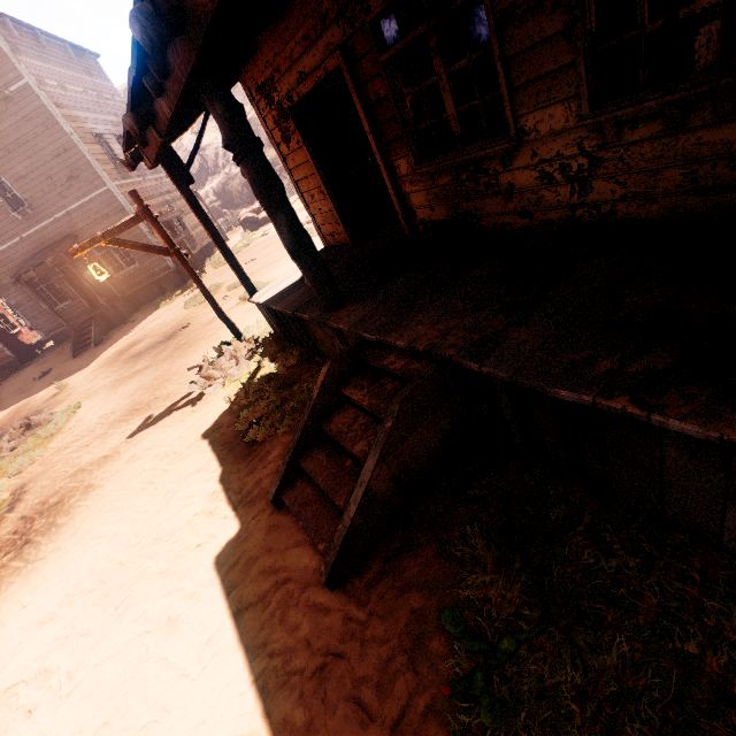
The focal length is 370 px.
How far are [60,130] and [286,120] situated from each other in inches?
605

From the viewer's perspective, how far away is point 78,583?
4.19 metres

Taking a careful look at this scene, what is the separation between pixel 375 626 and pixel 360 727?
1.65 feet

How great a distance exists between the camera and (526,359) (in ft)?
7.86

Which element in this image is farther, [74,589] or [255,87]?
[255,87]

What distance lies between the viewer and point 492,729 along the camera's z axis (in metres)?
1.87

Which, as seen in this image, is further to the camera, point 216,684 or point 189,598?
point 189,598

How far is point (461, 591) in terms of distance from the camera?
2.41m

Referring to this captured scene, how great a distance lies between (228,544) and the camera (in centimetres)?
366

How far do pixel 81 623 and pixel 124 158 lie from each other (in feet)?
19.3

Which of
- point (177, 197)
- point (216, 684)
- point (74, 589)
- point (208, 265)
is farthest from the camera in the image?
point (177, 197)

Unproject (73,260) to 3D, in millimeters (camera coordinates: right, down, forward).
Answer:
(-12787, -4661, 15953)

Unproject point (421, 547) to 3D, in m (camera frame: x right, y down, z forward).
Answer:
(0.40, 1.36, 2.78)

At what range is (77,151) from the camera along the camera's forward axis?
15.2 m

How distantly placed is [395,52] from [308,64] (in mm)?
1617

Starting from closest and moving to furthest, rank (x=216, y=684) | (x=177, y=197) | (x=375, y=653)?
(x=375, y=653), (x=216, y=684), (x=177, y=197)

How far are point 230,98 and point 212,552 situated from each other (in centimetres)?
435

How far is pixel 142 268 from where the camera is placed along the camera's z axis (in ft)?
58.5

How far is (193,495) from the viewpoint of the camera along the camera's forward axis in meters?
4.57

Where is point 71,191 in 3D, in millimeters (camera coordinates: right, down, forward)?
(-12800, -7630, 15906)

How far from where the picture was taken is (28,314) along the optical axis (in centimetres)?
1831

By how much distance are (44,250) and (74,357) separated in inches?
203

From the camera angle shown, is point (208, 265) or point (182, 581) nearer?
point (182, 581)
